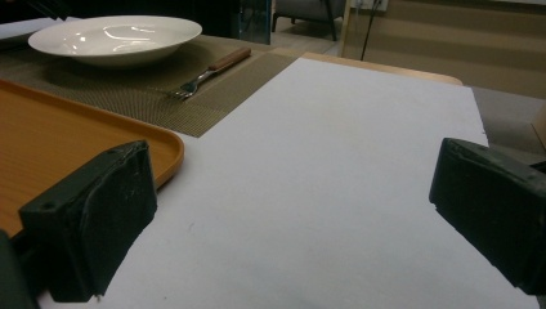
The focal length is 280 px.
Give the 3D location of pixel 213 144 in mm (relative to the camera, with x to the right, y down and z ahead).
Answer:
(-50, -8, 235)

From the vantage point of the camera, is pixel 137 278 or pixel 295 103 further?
pixel 295 103

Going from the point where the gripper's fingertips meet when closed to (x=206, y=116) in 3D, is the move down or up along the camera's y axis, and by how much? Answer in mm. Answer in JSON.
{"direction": "up", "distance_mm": 43}

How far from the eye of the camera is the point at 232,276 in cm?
14.2

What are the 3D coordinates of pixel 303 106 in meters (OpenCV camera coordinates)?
(0.033, -0.051, 0.299)

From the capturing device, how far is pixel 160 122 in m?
0.262

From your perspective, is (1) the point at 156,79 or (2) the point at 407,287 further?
(1) the point at 156,79

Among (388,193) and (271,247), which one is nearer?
(271,247)

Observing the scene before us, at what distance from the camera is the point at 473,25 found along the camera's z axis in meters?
1.205

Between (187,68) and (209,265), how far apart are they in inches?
11.84

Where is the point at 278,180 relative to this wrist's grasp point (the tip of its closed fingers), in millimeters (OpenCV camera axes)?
(-4, 13, 89)

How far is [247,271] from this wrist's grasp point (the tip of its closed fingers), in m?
0.066

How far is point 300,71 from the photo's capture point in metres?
0.383

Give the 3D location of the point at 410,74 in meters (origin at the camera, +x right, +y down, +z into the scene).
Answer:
(0.211, -0.123, 0.428)

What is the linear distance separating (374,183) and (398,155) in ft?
0.155

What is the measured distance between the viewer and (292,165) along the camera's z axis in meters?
0.216

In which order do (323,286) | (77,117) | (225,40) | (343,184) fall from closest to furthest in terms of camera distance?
(323,286), (343,184), (77,117), (225,40)

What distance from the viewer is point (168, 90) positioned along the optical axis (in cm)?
32.0

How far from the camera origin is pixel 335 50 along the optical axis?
279.9 centimetres

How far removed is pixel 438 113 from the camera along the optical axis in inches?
11.57

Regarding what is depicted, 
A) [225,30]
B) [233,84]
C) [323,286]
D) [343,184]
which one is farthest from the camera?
[225,30]

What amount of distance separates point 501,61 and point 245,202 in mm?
1534

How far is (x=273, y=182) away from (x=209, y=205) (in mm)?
48

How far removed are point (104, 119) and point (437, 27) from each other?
4.768 ft

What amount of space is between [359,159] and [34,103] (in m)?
0.314

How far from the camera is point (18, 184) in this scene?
18.4cm

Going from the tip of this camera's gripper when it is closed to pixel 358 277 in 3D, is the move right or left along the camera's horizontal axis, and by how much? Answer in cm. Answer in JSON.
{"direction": "right", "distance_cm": 3.5}
